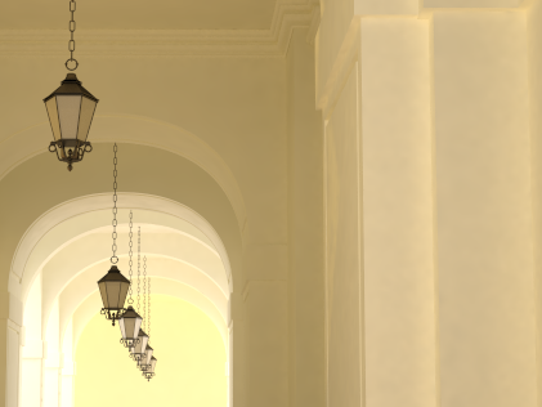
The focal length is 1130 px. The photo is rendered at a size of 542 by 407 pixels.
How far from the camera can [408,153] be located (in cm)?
509

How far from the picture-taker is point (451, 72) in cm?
507

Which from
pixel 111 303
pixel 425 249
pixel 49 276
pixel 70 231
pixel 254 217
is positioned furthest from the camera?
pixel 49 276

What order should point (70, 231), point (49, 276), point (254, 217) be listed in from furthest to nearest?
point (49, 276), point (70, 231), point (254, 217)

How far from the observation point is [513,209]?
4.97 meters

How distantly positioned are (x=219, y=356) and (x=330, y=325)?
34084 millimetres

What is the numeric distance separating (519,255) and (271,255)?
8685mm

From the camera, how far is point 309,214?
499 inches

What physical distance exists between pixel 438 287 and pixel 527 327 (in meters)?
0.41

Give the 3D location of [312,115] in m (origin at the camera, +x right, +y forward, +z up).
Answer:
(0.45, 12.92, 0.97)

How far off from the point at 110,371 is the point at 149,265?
971 cm

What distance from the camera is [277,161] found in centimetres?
1382

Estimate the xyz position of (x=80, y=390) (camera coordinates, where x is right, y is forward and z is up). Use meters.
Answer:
(-6.73, 39.13, -6.62)

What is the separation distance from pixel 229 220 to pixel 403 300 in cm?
1331

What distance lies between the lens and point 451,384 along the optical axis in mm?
4794

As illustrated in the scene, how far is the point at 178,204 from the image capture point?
18.4 m

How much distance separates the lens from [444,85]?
506 cm

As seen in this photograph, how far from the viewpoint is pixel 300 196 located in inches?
501

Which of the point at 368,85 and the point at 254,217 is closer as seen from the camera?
the point at 368,85

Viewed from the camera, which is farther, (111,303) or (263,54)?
(111,303)

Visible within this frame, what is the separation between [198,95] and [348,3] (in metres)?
8.65

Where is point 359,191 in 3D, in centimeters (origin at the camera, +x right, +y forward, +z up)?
(39, 513, 5)

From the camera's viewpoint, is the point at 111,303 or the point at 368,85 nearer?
the point at 368,85
